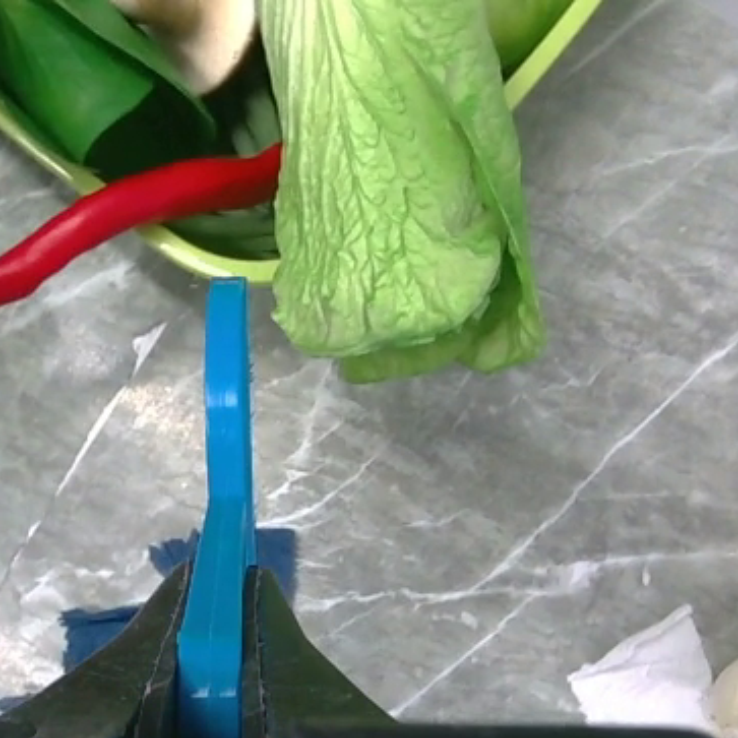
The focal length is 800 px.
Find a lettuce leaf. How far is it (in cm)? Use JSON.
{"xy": [403, 279], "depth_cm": 24.0}
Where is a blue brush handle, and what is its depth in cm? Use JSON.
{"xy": [226, 547], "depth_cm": 14.1}
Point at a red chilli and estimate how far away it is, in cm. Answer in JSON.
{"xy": [177, 192], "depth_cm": 30.1}
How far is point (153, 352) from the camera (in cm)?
39.3
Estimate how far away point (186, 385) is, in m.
0.391
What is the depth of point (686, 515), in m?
0.371
